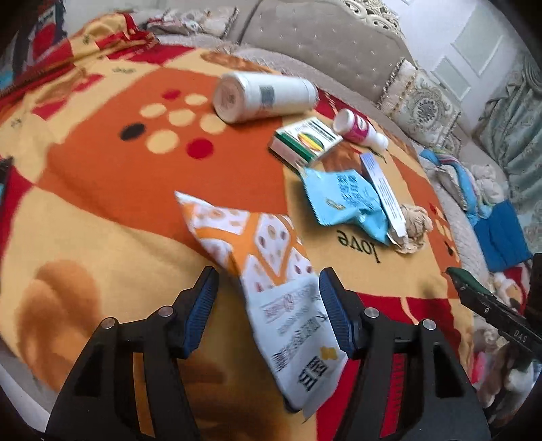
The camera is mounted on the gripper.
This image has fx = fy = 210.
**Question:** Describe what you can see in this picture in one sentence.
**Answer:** Black gripper fingers reach over a table with a colorful dotted cover, where wrappers, small boxes and cylindrical containers are scattered, with a couch and cushions behind.

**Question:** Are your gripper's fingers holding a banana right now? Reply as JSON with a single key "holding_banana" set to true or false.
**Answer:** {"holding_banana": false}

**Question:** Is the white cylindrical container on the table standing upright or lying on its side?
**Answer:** Lying on its side

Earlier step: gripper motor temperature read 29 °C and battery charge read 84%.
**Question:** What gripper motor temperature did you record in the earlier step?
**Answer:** The gripper motor temperature was 29 °C.

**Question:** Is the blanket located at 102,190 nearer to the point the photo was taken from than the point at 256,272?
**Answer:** No.

